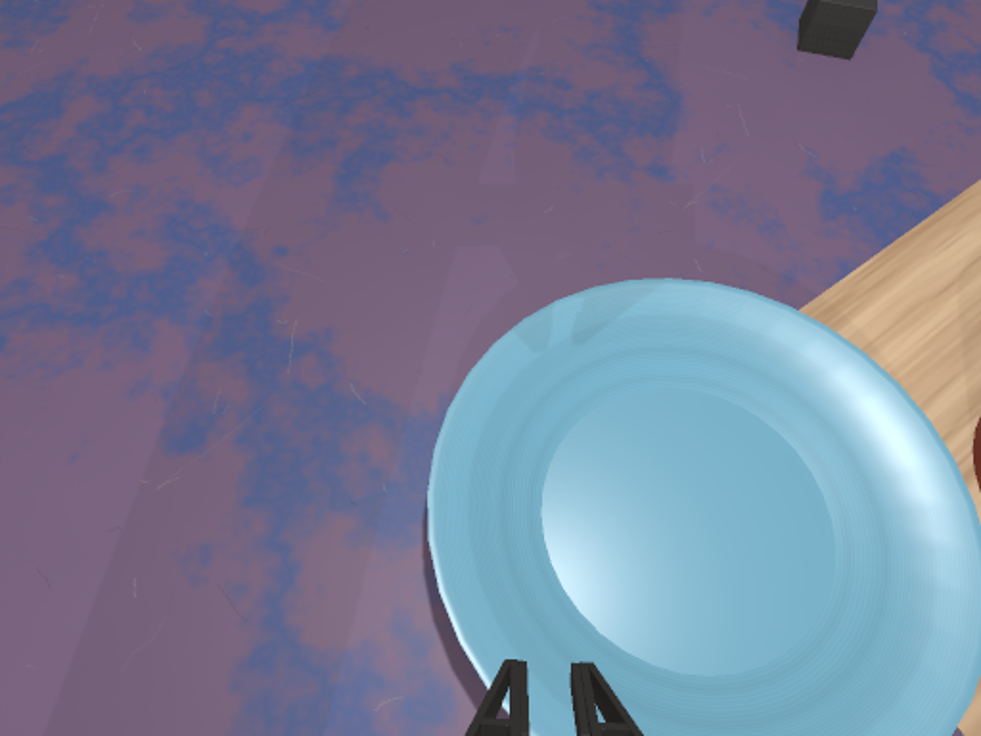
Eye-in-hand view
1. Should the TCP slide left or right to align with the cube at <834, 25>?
right
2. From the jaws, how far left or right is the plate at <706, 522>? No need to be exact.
right 7 centimetres
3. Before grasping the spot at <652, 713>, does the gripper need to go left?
no
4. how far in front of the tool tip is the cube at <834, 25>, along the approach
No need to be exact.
30 centimetres
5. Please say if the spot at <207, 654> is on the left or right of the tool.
left
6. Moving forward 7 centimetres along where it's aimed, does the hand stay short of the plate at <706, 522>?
yes
